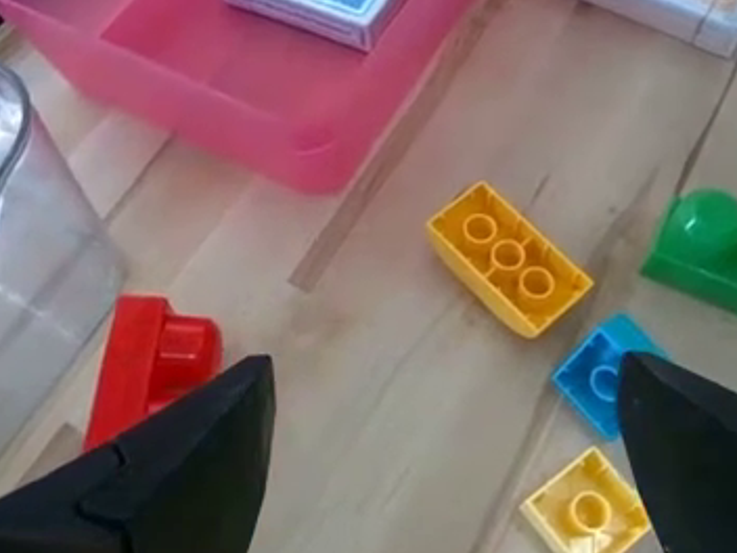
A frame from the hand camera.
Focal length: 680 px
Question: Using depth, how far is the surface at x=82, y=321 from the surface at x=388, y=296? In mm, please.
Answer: about 130 millimeters

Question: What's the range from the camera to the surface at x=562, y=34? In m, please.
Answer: about 0.343 meters

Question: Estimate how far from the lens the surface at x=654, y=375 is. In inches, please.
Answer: about 3.7 inches

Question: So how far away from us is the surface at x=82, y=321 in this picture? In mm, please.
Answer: about 291 millimeters

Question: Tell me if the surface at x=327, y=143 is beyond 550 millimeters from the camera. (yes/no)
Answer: no

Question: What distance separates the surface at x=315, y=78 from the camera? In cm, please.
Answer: about 34.3 centimeters

